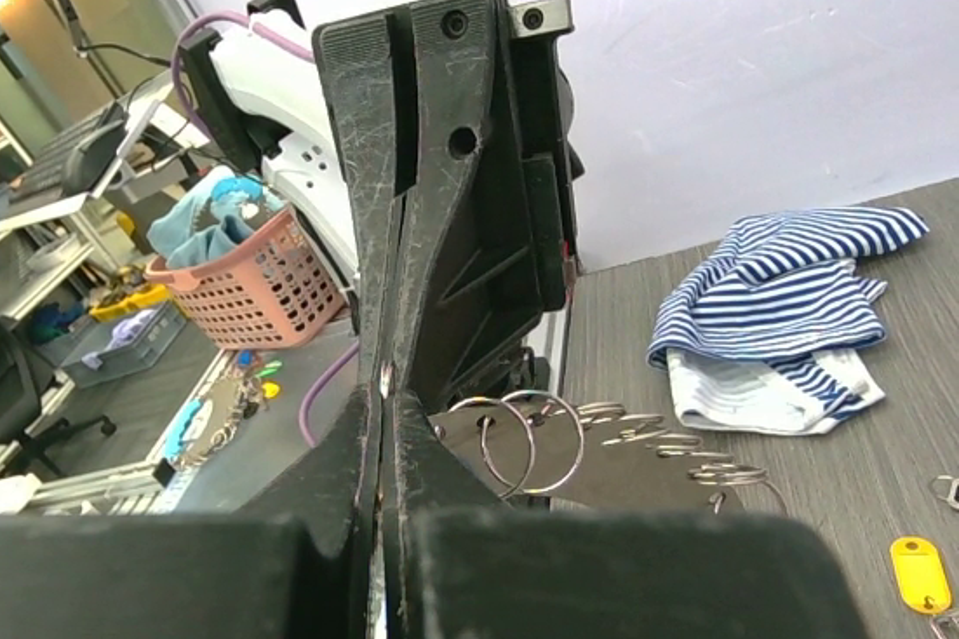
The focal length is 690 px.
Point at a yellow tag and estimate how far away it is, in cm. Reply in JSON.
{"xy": [918, 568], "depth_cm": 38.4}
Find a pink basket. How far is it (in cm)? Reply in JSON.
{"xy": [265, 295], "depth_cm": 92.9}
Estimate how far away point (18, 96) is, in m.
4.243
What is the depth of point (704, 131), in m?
0.720
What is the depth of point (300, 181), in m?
0.535
